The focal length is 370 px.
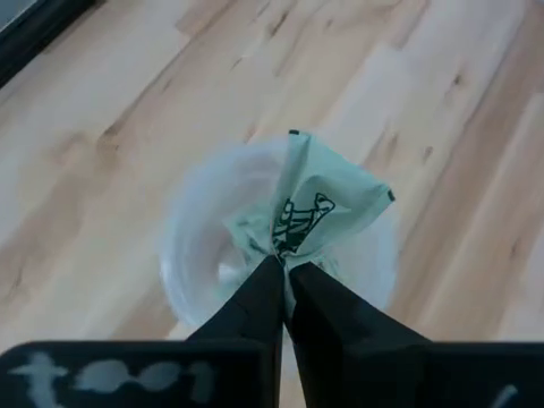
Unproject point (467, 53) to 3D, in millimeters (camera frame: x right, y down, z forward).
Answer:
(165, -127, 319)

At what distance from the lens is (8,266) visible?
0.230 m

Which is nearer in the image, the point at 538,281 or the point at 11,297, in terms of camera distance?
the point at 11,297

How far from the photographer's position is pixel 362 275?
17.0 cm

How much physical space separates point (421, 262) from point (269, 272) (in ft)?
0.632

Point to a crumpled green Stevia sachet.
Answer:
(303, 213)

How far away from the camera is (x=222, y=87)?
0.948 ft

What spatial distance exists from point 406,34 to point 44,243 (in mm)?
329

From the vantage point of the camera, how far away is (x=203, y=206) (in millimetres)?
174

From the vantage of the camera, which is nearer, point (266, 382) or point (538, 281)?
point (266, 382)

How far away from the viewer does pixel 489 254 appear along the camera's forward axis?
25.8 cm

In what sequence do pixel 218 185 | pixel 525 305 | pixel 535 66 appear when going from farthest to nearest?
pixel 535 66 > pixel 525 305 > pixel 218 185

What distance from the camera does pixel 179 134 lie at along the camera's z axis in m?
0.272

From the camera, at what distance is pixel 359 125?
0.287 m

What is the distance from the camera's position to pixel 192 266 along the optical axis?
0.544 feet

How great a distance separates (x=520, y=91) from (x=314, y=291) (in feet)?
1.051

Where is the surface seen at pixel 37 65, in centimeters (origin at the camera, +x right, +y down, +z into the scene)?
(-18.7, -11.1, 28.3)
